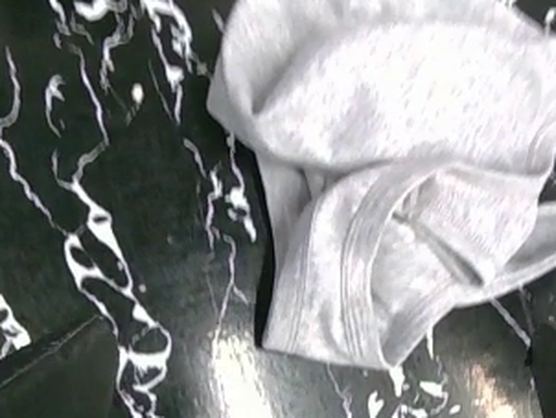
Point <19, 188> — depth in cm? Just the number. 33.5
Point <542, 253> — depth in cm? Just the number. 38.8
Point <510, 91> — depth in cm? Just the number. 36.4
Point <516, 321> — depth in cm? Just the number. 38.3
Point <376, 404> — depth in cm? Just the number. 35.2
